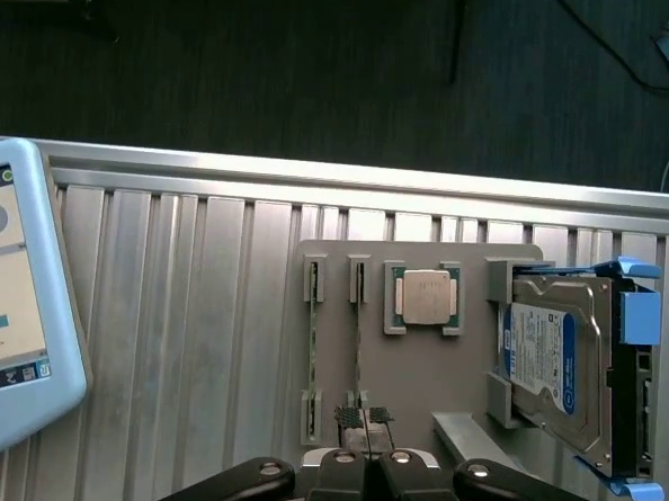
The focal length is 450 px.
- Compare the depth of the spot at pixel [210, 385] and the spot at pixel [30, 54]; which is closer to the camera? Reply in plain English.
- The spot at pixel [210, 385], by the look of it.
- what is distance of the spot at pixel [184, 252] to the camera
[mm] Reply in plain English.
- Roughly 376 mm from the viewpoint.
- what depth is the spot at pixel [479, 359] at
[mm] Reply in plain English.
- Somewhere near 366 mm.
- Find the real distance, not the image one, between the spot at pixel [184, 252] and the spot at pixel [210, 385]. [mm] Reply in plain English.
- It's about 113 mm.
- Check which of the spot at pixel [613, 470] and the spot at pixel [268, 262] is farther from the camera. Reply in plain English.
- The spot at pixel [268, 262] is further away.
- What's the straight distance from the spot at pixel [30, 54] over to the spot at pixel [268, 262] (mm)? Reply in plain English.
- About 1301 mm.
- Give the 3D distance separating the spot at pixel [613, 470] and the spot at pixel [175, 328]. [mm] Reply in plain English.
- About 317 mm.
- In this picture, how far from the camera is the spot at pixel [175, 328] (mm)? Reply in plain English.
- Close to 372 mm.
